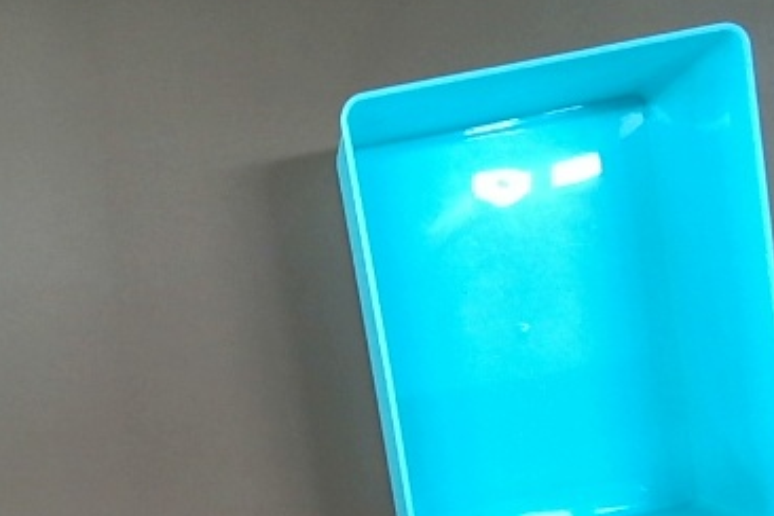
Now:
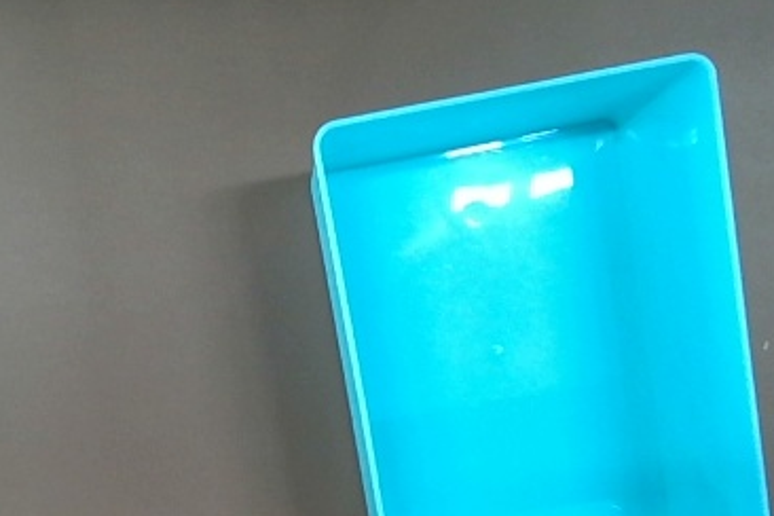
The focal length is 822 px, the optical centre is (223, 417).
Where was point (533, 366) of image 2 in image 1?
[560, 344]
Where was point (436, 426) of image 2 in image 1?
[462, 404]
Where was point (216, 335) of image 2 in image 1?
[241, 312]
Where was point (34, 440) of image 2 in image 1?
[60, 417]
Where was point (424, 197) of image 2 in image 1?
[451, 174]
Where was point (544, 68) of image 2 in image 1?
[573, 43]
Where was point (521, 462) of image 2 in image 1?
[547, 440]
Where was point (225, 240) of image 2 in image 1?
[250, 216]
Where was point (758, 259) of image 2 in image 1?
out of view
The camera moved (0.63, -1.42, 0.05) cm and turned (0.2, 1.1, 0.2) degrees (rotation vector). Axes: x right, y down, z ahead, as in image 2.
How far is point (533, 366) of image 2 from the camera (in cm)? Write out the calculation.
Match in image 1: (560, 344)
Lens distortion: small
Corrected for the turn = (560, 344) rotated by (-0.2, -1.1, -0.2) degrees = (541, 346)
Parallax in y = 346 - 366 = -20 px
Pixels from centre = 346 - 417 = -71 px
Depth = (focal length * move down - pixels from centre * move ahead) / parallax = (822 * (-1.42) - (-71) * 0.05) / (-20) = (-1167.24 - (-3.55)) / (-20) = -1163.69 / (-20) = 58.2 cm
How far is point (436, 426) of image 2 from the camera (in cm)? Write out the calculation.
Match in image 1: (462, 404)
Lens distortion: small
Corrected for the turn = (462, 404) rotated by (-0.2, -1.1, -0.2) degrees = (445, 406)
Parallax in y = 406 - 426 = -20 px
Pixels from centre = 406 - 417 = -11 px
Depth = (focal length * move down - pixels from centre * move ahead) / parallax = (822 * (-1.42) - (-11) * 0.05) / (-20) = (-1167.24 - (-0.55)) / (-20) = -1166.69 / (-20) = 58.3 cm
